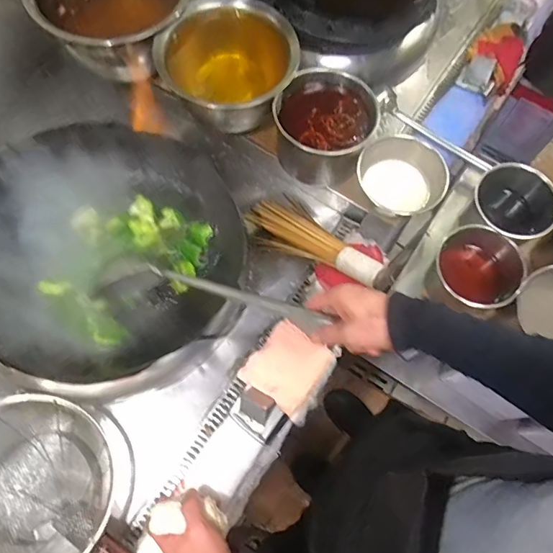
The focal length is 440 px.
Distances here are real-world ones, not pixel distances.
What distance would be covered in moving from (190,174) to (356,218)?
1.144 feet

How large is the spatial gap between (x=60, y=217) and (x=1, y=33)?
1.651 ft

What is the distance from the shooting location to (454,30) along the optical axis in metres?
1.138

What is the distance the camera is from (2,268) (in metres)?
0.680

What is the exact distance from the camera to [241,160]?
0.977 meters

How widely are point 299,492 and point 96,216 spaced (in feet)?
3.544

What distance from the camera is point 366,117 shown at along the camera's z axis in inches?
33.78

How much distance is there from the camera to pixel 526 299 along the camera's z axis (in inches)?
33.13

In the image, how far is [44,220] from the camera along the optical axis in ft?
2.474

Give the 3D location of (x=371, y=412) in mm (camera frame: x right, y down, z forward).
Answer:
(332, 473, 1488)

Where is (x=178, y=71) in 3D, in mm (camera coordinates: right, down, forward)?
(-196, -411, 914)

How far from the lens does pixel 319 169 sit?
87.9 cm

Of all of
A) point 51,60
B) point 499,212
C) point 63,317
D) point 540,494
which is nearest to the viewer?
point 540,494

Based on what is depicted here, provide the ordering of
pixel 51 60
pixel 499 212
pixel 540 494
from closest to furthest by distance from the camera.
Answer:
1. pixel 540 494
2. pixel 499 212
3. pixel 51 60

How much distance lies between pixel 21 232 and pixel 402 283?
0.689 m

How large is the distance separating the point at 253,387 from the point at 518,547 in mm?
509

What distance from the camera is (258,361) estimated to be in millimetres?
749

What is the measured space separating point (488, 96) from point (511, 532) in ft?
3.133

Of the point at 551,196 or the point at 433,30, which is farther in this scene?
the point at 433,30

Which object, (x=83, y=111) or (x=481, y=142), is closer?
(x=83, y=111)

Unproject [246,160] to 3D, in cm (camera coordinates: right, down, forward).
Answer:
(-6.5, -25.3, 97.7)

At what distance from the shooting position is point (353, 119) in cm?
86.2

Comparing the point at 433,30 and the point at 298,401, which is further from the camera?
the point at 433,30
